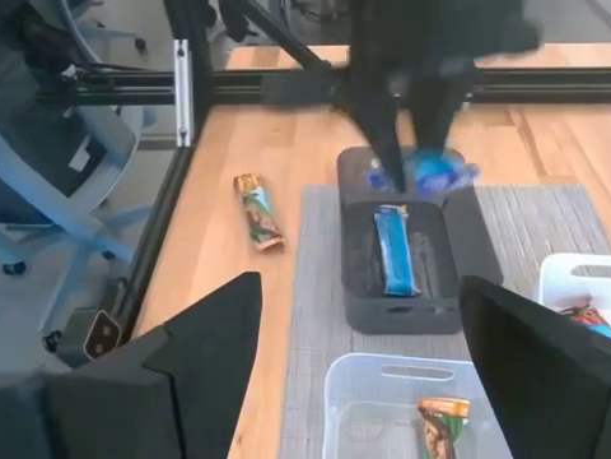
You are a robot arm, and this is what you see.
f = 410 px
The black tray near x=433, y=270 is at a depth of 448 mm.
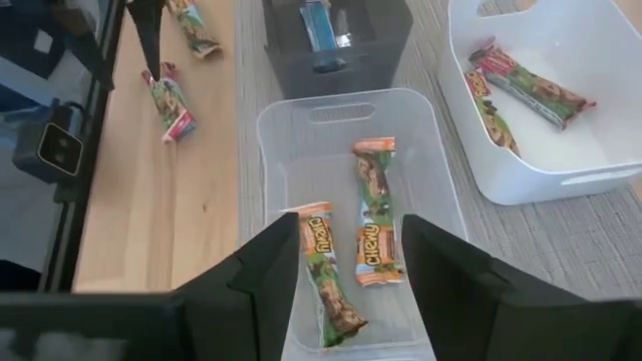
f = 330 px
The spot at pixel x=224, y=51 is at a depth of 413 mm.
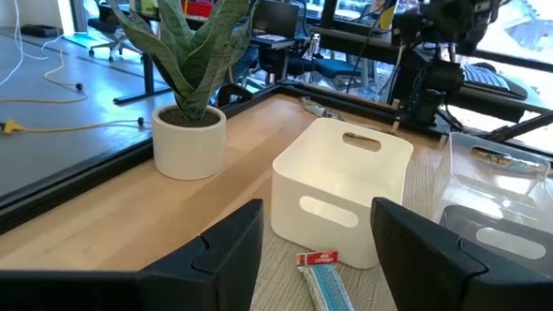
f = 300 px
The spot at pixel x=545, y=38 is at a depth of 2913 mm.
